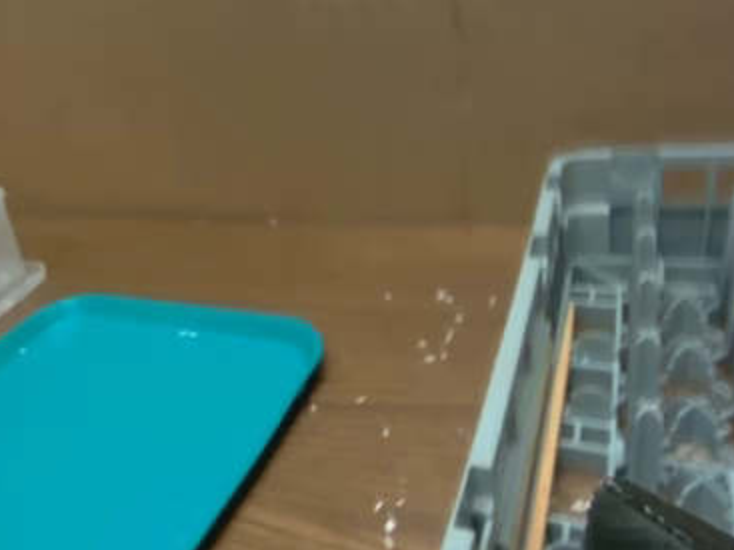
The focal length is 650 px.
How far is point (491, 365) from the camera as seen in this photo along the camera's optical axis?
1.493ft

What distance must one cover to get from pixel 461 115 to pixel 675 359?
0.969ft

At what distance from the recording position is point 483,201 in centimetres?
64.2

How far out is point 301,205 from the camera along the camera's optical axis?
2.326 feet

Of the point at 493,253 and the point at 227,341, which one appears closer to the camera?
the point at 227,341

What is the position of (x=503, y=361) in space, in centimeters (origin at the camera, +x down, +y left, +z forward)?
(3.8, -5.9, 29.9)

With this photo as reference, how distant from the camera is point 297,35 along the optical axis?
61.0 centimetres

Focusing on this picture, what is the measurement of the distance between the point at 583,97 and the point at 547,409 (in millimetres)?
303

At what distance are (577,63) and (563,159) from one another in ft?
0.37

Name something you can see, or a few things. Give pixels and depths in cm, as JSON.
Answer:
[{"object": "brown cardboard wall", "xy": [243, 57], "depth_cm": 63.7}]

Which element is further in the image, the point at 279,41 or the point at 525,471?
the point at 279,41

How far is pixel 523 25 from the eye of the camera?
0.55 m

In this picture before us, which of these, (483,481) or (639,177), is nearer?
(483,481)

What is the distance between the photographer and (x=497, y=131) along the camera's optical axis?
1.979ft

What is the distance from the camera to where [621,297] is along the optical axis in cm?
48.0

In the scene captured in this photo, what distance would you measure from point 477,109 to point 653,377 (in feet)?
1.12

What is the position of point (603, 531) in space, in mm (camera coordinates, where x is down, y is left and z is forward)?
(36, -33, 97)

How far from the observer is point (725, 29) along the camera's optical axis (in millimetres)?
515
